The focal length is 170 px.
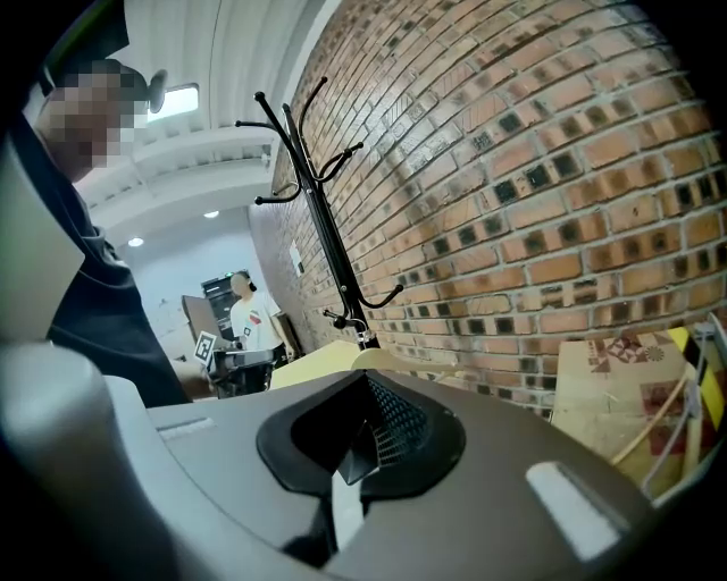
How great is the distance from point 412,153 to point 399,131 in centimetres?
9.3

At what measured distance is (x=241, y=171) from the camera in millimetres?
1388

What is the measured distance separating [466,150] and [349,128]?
0.49m

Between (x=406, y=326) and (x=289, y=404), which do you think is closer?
(x=289, y=404)

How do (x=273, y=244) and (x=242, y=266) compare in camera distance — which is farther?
(x=242, y=266)

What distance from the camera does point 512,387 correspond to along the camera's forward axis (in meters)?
0.36

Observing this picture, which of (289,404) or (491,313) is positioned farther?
(491,313)

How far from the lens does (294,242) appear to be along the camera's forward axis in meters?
1.44

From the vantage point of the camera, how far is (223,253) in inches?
139.19

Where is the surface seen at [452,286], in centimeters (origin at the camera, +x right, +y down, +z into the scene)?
(23.8, 0.2, 44.9)

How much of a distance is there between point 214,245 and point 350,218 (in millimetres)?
4715

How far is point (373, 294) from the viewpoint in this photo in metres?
0.76

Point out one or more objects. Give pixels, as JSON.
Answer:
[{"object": "white shirt", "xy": [252, 323]}]

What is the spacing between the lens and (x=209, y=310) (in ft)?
7.79

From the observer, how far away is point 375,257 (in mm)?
665

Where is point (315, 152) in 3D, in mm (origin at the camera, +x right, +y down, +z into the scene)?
(-279, -712, 755)

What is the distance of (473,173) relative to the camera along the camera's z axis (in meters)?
0.31

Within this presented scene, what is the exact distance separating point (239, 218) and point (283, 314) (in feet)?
10.10
